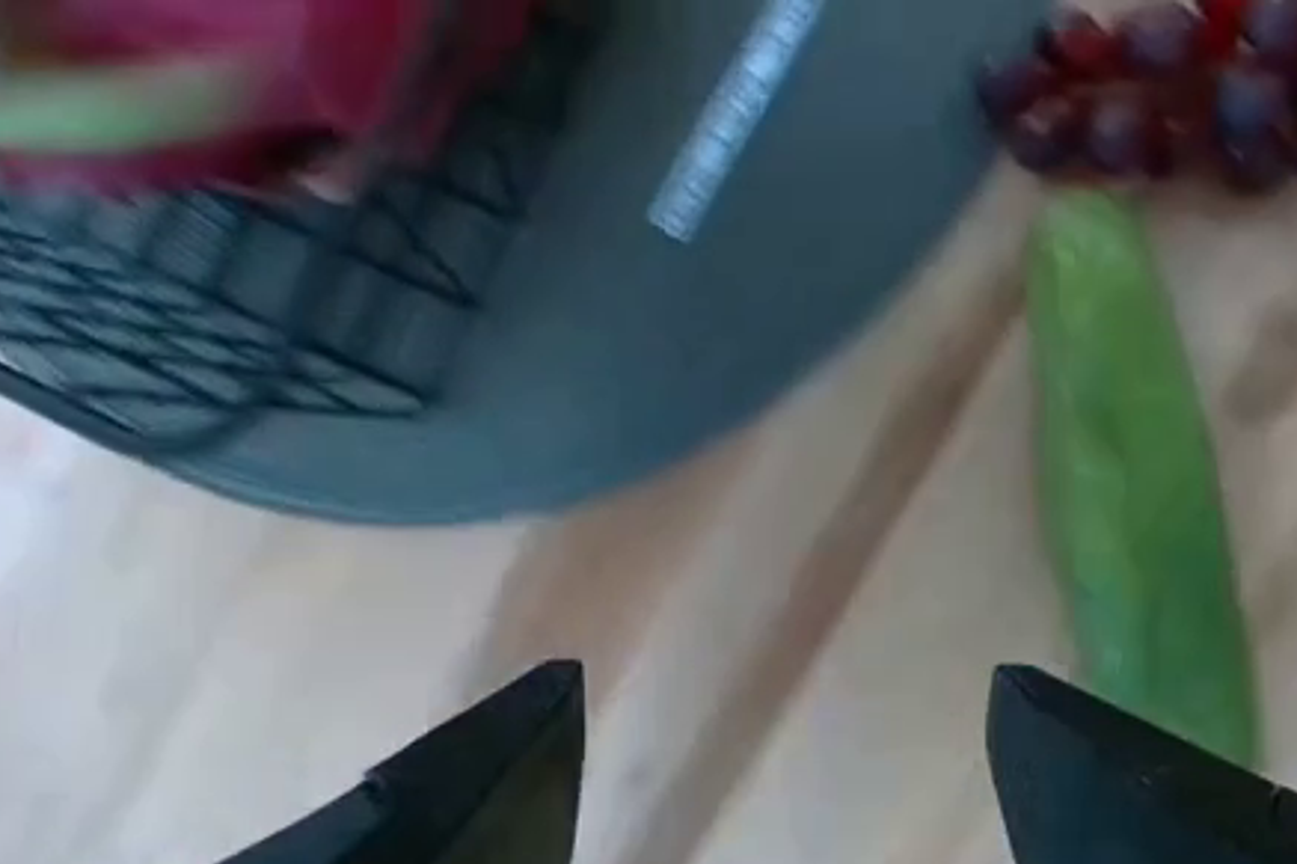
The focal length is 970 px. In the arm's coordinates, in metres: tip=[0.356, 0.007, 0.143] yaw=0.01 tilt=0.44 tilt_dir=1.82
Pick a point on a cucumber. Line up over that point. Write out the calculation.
Cucumber: at (1123, 446)
Where the gripper would land: (821, 657)
Offset right in the image: about 0.070 m
Offset up in the image: about 0.049 m
Image right, in the arm's axes = (cos(yaw), sin(yaw)) = (cos(0.01), sin(0.01)) = (1.000, 0.010)
Image up, in the arm's axes = (-sin(yaw), cos(yaw)) = (-0.010, 1.000)
Move = offset right * image right + offset up * image up = 0.070 * (1.000, 0.010) + 0.049 * (-0.010, 1.000) = (0.070, 0.050) m
New position = tip + move = (0.356, 0.007) + (0.070, 0.050) = (0.426, 0.057) m
Length of the move = sqrt(0.070^2 + 0.050^2) = 0.086 m
Lined up before the move (within 0.02 m)? 0.086 >= 0.02, so no
